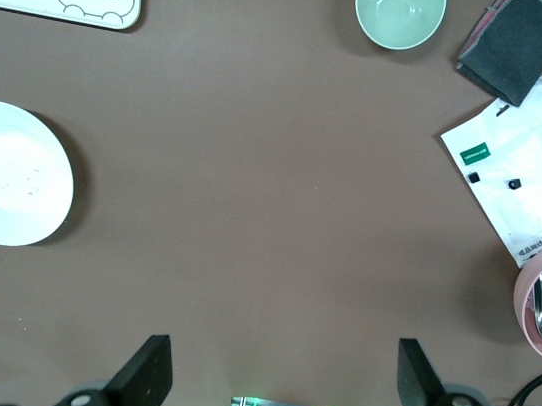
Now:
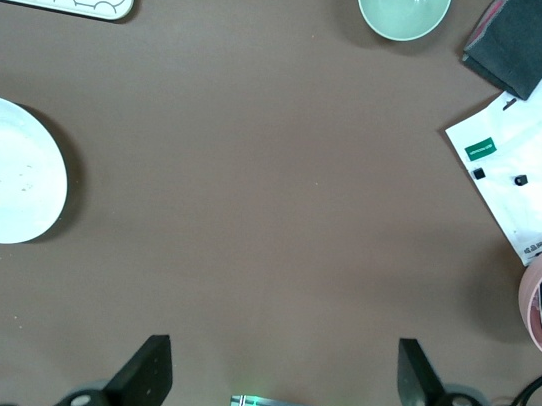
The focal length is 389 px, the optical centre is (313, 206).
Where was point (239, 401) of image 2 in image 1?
[240, 403]
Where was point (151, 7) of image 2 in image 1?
[157, 17]
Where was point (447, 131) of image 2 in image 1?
[442, 136]
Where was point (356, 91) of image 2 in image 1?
[354, 98]
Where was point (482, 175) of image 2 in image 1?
[477, 179]
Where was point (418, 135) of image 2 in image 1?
[414, 140]
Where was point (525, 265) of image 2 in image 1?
[520, 267]
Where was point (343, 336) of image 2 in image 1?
[342, 337]
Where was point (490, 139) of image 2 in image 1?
[484, 144]
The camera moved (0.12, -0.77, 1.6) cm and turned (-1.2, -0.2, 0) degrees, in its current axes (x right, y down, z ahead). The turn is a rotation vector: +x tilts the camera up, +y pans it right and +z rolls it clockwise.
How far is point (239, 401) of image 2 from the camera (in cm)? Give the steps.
Match in image 1: (240, 403)
Lens distortion: small
Corrected for the turn = (240, 403) rotated by (1.2, 0.2, 0) degrees = (242, 393)
Shift in y = 393 - 401 = -8 px, too small to triangulate
Depth ≈ 70.7 cm
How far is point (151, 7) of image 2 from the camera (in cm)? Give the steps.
Match in image 1: (157, 17)
Lens distortion: small
Corrected for the turn = (157, 17) rotated by (1.2, 0.2, 0) degrees = (157, 7)
Shift in x = 157 - 151 = 6 px, too small to triangulate
Depth ≈ 54.4 cm
